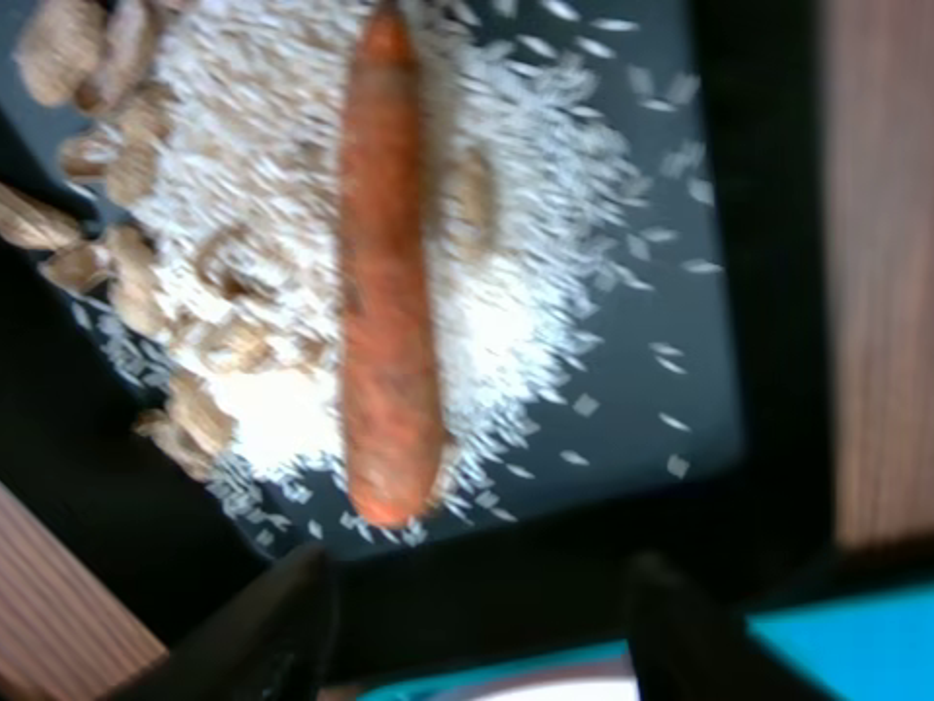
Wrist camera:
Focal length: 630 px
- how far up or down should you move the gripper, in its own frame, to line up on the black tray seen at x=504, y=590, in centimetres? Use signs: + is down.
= 8.0
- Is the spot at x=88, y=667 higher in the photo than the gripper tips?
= No
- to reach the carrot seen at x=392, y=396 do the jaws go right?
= No
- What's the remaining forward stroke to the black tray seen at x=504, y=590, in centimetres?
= 7.2
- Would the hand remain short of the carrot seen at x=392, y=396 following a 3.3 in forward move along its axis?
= No
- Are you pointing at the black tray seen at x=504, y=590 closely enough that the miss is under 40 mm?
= No
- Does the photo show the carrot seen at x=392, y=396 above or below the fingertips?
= Above
